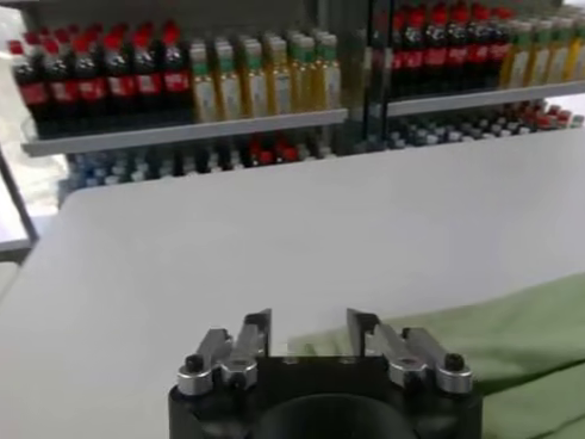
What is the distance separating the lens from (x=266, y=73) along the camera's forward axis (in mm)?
1097

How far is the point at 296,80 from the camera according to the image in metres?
1.114

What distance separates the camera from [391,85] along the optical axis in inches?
46.77

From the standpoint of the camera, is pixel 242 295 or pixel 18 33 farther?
pixel 18 33

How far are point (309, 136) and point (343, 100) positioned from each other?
0.236 metres

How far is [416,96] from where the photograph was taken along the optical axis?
1.220m

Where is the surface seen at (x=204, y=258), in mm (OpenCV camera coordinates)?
(-98, 43, 437)

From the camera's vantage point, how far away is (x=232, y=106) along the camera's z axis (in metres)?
1.099

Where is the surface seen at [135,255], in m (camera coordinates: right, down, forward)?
(-0.180, 0.042, 0.445)

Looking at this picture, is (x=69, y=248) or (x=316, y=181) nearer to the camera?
(x=69, y=248)

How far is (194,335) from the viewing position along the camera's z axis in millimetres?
339

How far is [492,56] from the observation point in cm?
121.1

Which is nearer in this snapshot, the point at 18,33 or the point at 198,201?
the point at 198,201

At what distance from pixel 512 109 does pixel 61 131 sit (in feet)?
4.987

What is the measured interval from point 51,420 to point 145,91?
3.011ft

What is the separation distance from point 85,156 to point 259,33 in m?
0.683

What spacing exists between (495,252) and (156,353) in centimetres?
35.8

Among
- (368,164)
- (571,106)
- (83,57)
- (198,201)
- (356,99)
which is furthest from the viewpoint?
(571,106)

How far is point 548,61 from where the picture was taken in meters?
1.262

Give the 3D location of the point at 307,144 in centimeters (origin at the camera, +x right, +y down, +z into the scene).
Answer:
(5.3, -25.4, 135.6)

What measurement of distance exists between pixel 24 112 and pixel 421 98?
4.603 feet

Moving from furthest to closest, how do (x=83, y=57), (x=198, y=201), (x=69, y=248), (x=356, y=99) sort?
(x=356, y=99), (x=83, y=57), (x=198, y=201), (x=69, y=248)

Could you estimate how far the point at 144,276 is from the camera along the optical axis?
0.413 m
